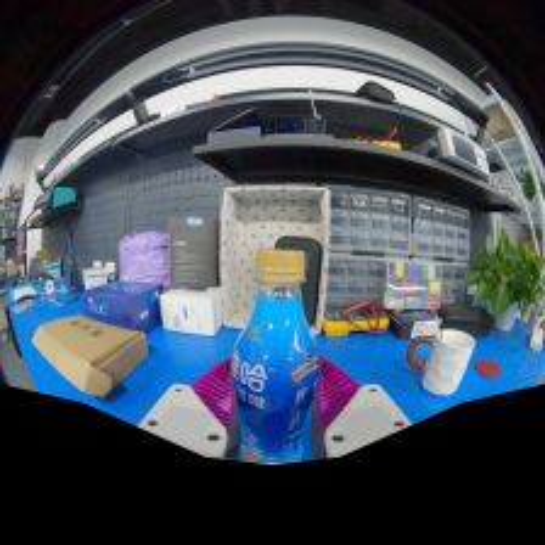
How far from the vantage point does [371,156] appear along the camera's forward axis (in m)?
0.416

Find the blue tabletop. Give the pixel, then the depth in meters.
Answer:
[147,385], 0.262 meters

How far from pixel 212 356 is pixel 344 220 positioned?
18.35 inches

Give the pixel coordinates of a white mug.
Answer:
(446,361)

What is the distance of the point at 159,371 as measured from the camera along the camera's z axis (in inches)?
12.27

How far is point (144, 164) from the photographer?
762 millimetres

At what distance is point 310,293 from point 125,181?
3.308 ft

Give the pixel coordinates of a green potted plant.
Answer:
(509, 273)

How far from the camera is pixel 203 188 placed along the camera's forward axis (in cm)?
74.1

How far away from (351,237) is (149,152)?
3.111 ft

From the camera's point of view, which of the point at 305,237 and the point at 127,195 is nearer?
the point at 305,237

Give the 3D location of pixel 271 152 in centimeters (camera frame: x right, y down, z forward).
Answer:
(-0.6, -28.9, 45.8)

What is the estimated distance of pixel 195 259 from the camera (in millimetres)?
552

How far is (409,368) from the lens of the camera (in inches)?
12.30

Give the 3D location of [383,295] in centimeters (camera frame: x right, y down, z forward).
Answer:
(30.0, 6.7, 52.6)

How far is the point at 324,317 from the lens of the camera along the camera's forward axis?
0.526 m

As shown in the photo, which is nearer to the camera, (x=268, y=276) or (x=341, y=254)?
(x=268, y=276)

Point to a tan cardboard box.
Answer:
(88, 356)

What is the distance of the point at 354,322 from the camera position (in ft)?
1.565

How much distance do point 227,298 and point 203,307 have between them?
7.4 cm

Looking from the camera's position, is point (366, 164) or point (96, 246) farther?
point (96, 246)
